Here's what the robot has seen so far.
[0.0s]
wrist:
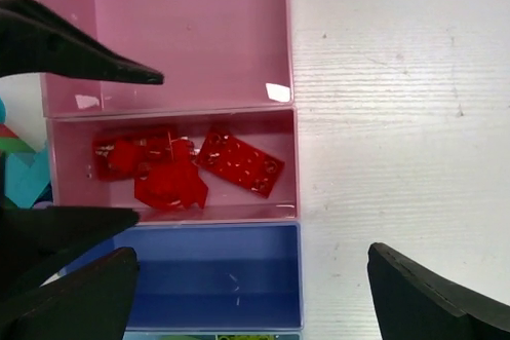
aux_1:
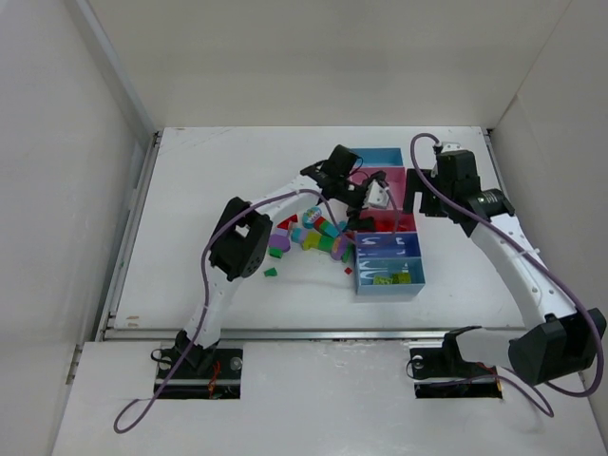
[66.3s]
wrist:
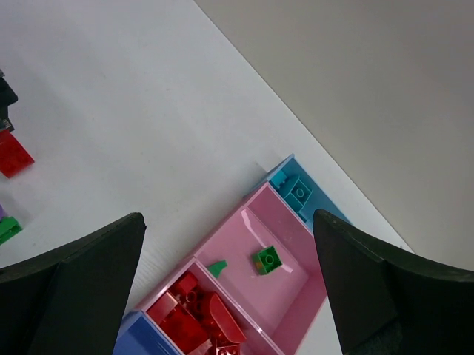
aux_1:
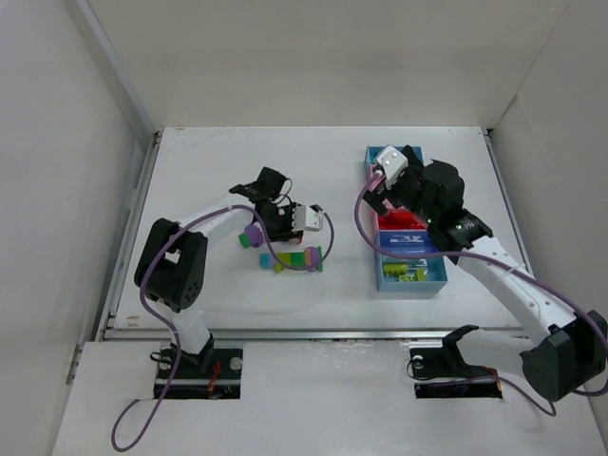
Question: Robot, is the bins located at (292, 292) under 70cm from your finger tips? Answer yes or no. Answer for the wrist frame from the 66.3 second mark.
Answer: yes

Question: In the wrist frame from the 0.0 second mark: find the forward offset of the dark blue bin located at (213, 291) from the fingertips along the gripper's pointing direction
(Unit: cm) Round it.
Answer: about 8cm

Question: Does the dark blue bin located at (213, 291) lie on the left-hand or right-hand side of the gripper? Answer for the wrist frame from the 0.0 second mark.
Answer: left

